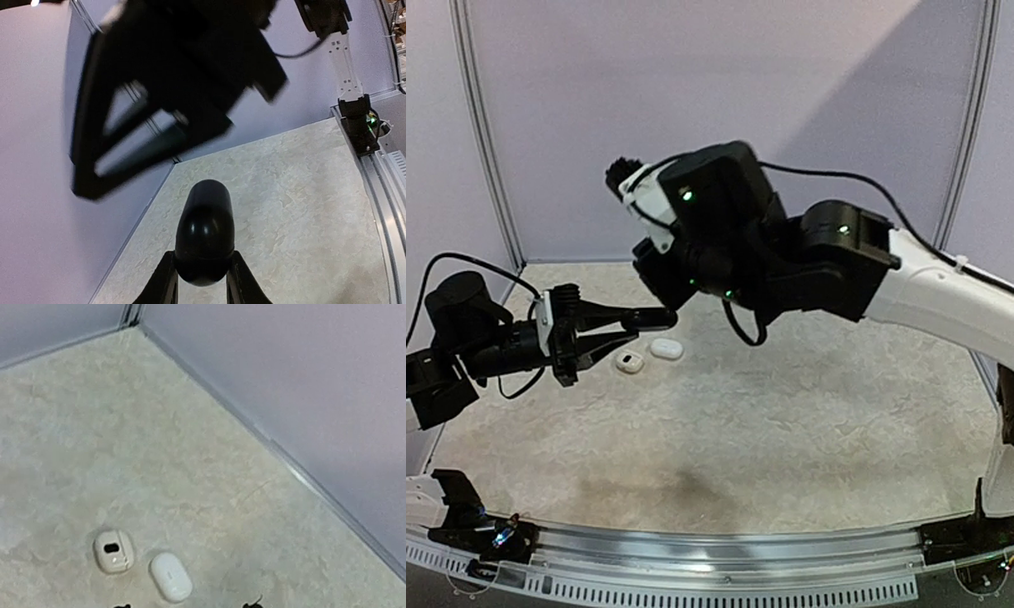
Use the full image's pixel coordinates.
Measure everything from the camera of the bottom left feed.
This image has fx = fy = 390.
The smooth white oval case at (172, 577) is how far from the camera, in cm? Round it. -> 45 cm
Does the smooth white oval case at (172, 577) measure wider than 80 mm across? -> No
